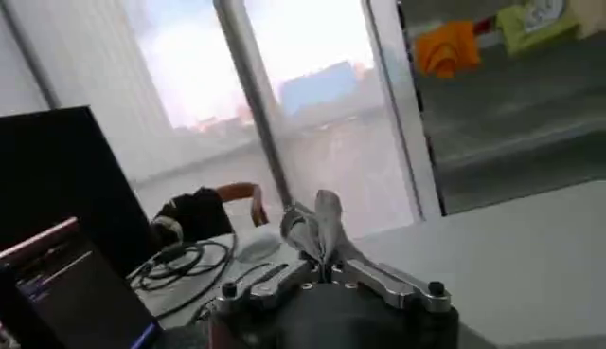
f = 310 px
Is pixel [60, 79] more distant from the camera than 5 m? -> No
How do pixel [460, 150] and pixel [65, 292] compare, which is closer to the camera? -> Pixel [65, 292]
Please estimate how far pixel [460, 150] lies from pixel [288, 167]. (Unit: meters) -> 0.96 m
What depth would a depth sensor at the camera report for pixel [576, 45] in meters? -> 1.27 m
